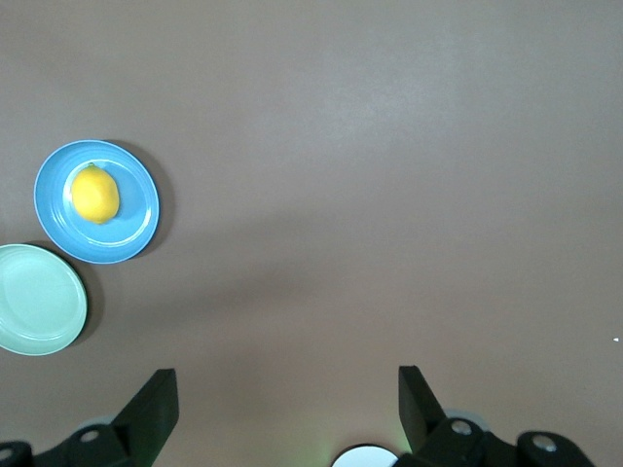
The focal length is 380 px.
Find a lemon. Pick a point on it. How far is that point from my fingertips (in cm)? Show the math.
Where the fingertips would meet: pixel (288, 372), depth: about 16.4 cm
Lemon: pixel (93, 187), depth: about 55.0 cm
Forward = object depth - fingertip depth = 55.0 - 16.4 = 38.6 cm
Right of the fingertips: about -31.2 cm
Down from the fingertips: about -13.0 cm
Distance = sqrt(forward^2 + right^2 + down^2) = sqrt(38.6^2 + (-31.2)^2 + (-13.0)^2) = 51.3 cm
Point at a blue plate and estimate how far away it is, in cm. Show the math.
Position in the image: (115, 240)
Edges: (34, 201), (158, 201)
Size in the image = 158 - 34 = 124 px
Physical size: about 19.7 cm
Distance = focal length * physical size / size in the image = 380 * 19.7 / 124 = 60.4 cm
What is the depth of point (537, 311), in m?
0.643
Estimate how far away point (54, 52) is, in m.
0.569
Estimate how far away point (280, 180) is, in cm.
60.4
